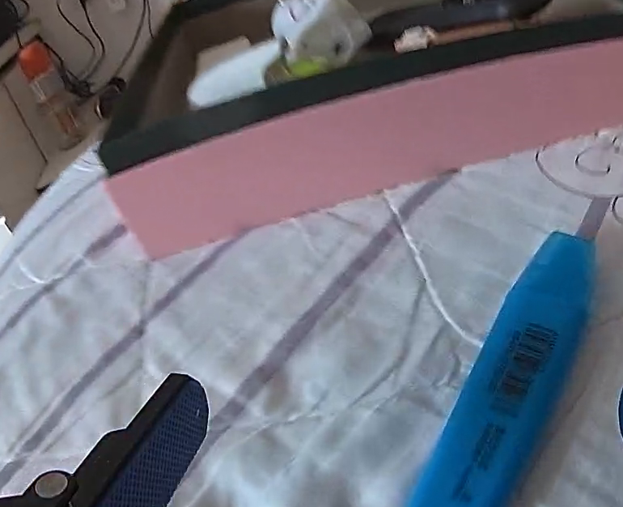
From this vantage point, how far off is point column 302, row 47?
28.0 cm

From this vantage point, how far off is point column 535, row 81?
18.2 cm

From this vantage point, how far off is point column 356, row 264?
18.2 cm

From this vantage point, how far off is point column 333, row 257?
18.8 cm

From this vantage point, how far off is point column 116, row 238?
23.8 cm

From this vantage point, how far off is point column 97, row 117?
111.9 cm

